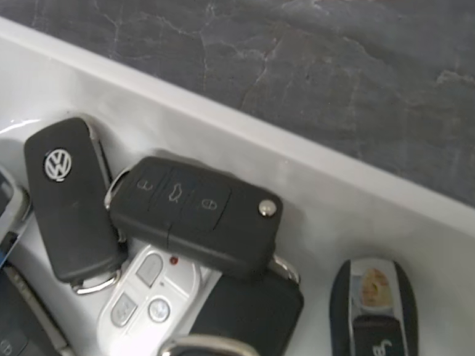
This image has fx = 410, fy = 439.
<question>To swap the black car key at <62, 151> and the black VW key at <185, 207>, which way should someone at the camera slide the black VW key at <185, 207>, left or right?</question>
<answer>left</answer>
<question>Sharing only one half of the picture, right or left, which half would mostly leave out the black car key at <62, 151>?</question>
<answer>right</answer>
